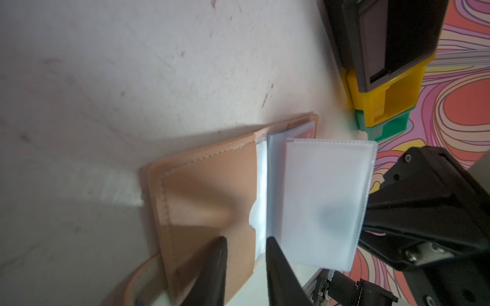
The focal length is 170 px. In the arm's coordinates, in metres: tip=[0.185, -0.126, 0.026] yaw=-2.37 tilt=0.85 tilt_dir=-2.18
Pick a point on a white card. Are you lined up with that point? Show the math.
White card: pixel (261, 185)
Where the gripper would land if lowered straight down: (229, 237)
Gap right in the picture ≈ 0.030 m
Gap up in the picture ≈ 0.020 m
Picture right, in the arm's axes = (cos(yaw), sin(yaw)) = (cos(-2.37), sin(-2.37)) = (-0.717, -0.697)
Picture up, in the arm's axes = (-sin(yaw), cos(yaw)) = (0.697, -0.717)
Move = gap right · picture right + gap up · picture up = 0.030 · (-0.717, -0.697) + 0.020 · (0.697, -0.717) = (-0.008, -0.035) m
Target = tip + move = (0.185, -0.126) + (-0.008, -0.035) = (0.177, -0.161) m
Distance to move = √((-0.008)² + (-0.035)²) = 0.036 m
Lined up (within 0.02 m)? 0.036 ≥ 0.02, so no
